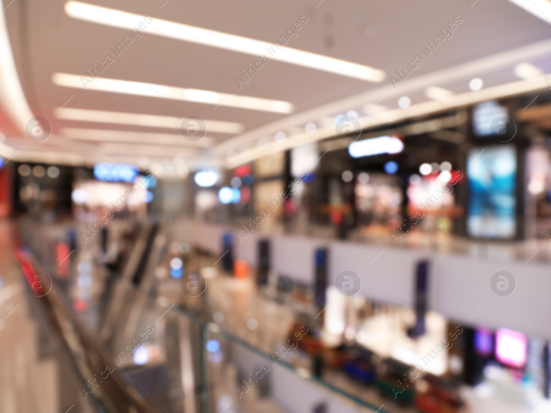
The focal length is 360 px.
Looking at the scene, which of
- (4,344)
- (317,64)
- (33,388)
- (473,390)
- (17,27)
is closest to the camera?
(33,388)

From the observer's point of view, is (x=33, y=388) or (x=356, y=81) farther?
(x=356, y=81)

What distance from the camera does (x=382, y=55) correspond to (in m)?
6.44

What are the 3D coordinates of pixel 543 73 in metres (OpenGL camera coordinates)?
(5.64, 2.80, -7.61)

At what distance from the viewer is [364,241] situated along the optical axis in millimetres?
8927

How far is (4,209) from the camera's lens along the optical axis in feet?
70.3

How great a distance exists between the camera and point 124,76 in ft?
24.3

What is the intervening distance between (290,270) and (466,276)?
16.7 feet

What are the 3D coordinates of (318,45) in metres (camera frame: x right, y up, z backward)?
(0.71, 2.67, -5.94)

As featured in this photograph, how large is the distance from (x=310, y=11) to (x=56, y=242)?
12.0m

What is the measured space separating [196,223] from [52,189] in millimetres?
13917

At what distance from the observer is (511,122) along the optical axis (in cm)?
868

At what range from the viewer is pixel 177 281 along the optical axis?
49.6 feet

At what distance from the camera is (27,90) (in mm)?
8218

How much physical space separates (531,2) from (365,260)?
17.9 feet

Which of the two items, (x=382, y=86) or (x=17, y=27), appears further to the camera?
(x=382, y=86)

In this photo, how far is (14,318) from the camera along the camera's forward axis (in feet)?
12.3

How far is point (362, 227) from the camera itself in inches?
429

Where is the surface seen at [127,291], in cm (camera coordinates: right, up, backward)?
(-140, -81, -338)

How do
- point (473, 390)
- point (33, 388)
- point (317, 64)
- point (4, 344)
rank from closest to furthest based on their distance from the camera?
point (33, 388), point (4, 344), point (317, 64), point (473, 390)

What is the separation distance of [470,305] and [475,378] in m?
5.00

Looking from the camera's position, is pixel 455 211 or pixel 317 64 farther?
pixel 455 211

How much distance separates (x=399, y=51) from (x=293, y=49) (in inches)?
72.7
